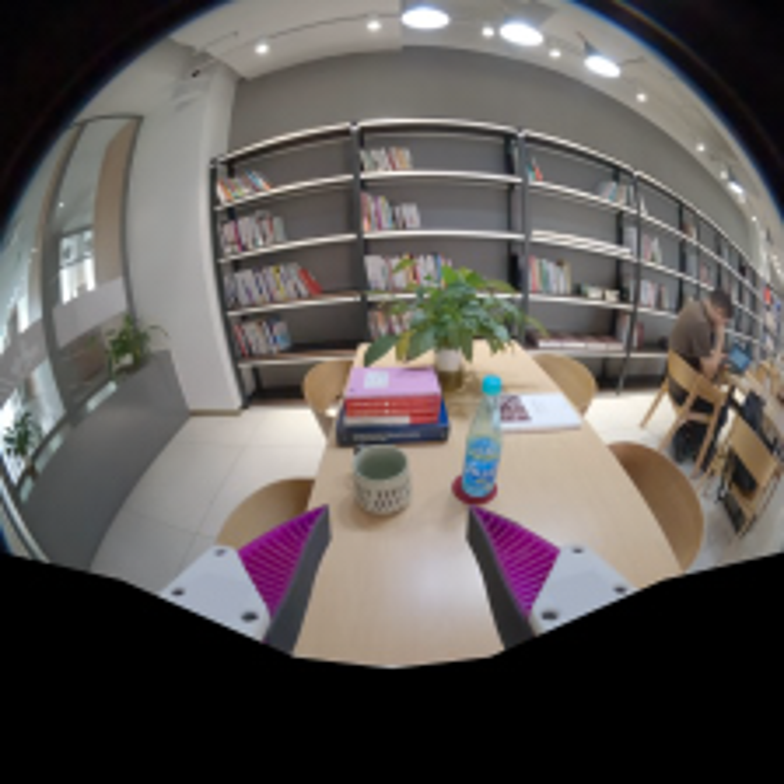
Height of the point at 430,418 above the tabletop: 6.2 cm.
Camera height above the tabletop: 43.2 cm.
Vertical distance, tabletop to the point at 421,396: 11.4 cm.
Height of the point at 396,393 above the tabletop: 12.1 cm.
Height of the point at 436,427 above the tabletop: 4.5 cm.
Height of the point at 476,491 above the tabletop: 1.9 cm.
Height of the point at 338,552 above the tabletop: 0.0 cm.
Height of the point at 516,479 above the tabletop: 0.0 cm.
